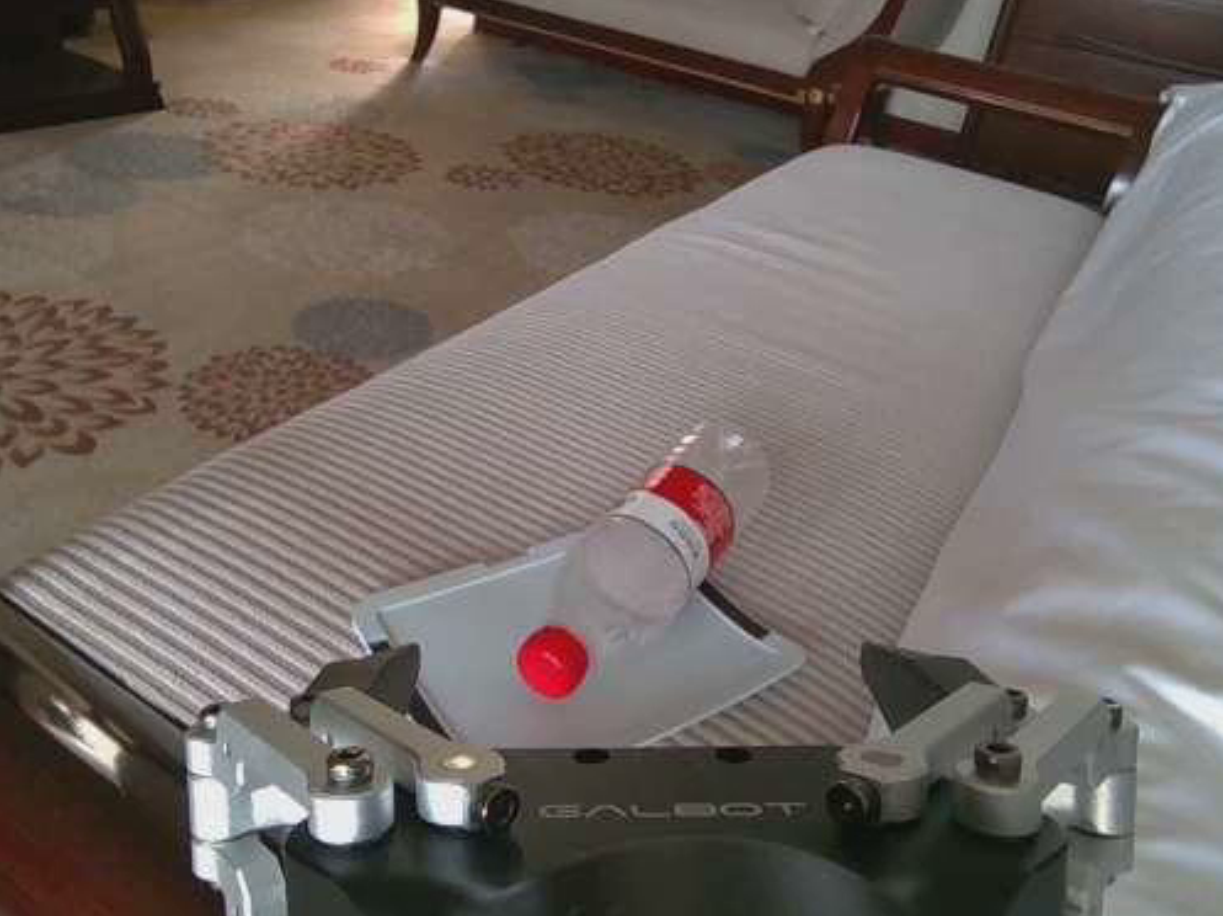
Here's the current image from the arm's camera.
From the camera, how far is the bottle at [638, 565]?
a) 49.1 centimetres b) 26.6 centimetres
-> a
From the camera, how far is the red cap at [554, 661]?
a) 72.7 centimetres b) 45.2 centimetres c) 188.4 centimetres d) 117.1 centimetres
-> b
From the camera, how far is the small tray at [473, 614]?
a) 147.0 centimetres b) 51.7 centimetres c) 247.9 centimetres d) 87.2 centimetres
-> b
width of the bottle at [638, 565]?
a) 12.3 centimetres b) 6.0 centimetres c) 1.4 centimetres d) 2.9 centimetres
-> b
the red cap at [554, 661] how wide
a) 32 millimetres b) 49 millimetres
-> a
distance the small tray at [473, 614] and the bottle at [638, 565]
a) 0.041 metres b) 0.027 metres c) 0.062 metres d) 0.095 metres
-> d
